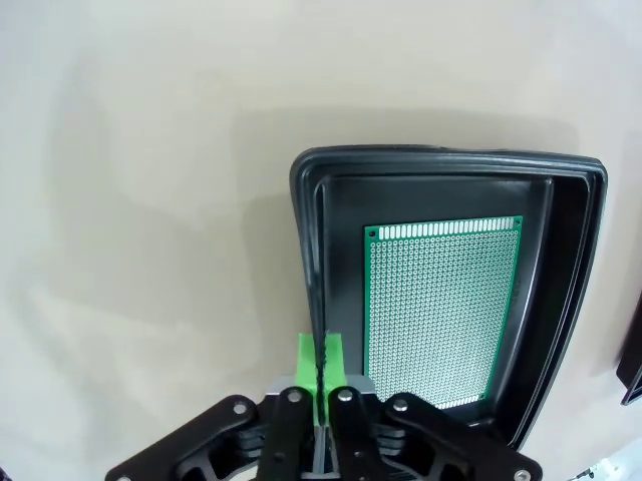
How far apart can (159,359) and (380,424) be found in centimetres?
12.2

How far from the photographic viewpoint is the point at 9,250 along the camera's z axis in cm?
13.8

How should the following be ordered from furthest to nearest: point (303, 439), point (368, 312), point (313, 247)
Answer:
point (368, 312)
point (313, 247)
point (303, 439)

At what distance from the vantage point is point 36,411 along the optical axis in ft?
0.586

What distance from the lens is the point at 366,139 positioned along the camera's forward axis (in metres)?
0.140

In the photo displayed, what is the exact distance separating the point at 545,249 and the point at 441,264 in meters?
0.060

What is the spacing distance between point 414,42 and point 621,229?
0.566ft

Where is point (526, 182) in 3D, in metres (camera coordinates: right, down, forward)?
(0.098, -0.030, 0.152)

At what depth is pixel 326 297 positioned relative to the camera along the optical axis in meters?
0.162

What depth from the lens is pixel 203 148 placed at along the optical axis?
5.30 inches

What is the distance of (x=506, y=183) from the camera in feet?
0.493

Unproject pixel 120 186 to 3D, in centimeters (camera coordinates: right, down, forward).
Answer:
(-8.5, -2.5, 13.6)

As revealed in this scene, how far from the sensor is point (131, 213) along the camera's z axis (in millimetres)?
141

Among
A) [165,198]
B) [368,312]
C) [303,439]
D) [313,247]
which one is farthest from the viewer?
[368,312]

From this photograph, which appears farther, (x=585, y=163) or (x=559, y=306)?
(x=559, y=306)

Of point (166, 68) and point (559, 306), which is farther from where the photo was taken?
point (559, 306)

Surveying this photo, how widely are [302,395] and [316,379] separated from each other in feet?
0.054

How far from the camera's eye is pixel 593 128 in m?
0.146

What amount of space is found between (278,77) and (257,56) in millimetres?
12

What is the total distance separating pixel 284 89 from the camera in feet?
0.426

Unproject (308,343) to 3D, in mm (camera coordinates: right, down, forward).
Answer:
(-5, 40, 143)

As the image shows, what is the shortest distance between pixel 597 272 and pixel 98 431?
34.0cm

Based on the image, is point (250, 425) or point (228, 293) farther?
point (228, 293)
